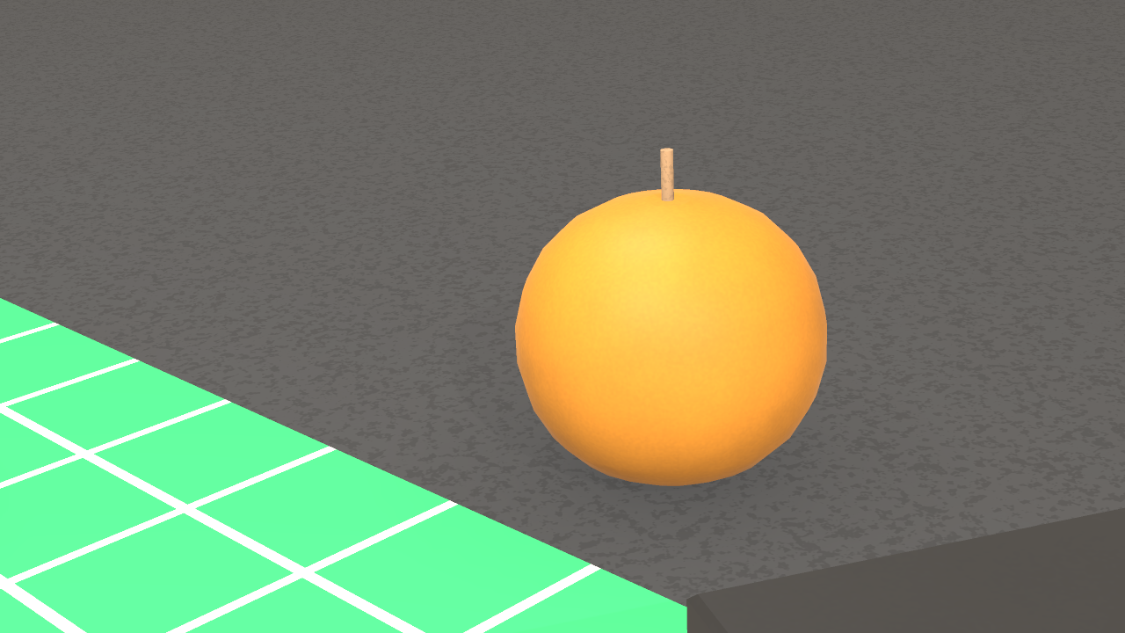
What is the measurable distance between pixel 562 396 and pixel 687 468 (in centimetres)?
2.8

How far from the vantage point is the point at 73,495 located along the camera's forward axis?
0.350 m

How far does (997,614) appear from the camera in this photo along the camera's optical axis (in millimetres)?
148

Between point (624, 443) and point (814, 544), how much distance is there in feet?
0.134

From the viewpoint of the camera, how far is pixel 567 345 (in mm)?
319

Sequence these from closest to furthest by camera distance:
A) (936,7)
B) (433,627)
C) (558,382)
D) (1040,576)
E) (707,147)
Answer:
(1040,576)
(433,627)
(558,382)
(707,147)
(936,7)

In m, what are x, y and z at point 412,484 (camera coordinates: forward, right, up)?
(0.348, -0.031, -0.035)

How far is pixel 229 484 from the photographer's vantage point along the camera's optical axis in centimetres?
35.2

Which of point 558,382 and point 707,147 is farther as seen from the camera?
point 707,147

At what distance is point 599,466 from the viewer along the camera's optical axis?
33.2 centimetres

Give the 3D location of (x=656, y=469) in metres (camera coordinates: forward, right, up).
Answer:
(0.324, 0.018, -0.030)

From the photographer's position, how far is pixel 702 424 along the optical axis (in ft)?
1.036

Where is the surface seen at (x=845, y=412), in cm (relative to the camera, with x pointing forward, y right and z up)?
(37.4, 6.3, -2.2)

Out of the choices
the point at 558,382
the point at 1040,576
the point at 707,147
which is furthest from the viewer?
the point at 707,147

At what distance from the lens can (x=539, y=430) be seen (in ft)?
1.221

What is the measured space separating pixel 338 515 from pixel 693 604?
19.3cm

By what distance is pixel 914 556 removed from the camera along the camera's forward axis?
15.8 cm

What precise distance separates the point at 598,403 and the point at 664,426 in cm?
1.3

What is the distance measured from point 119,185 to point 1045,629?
0.478 metres

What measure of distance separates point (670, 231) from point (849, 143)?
0.281 meters

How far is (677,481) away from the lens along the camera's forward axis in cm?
33.0
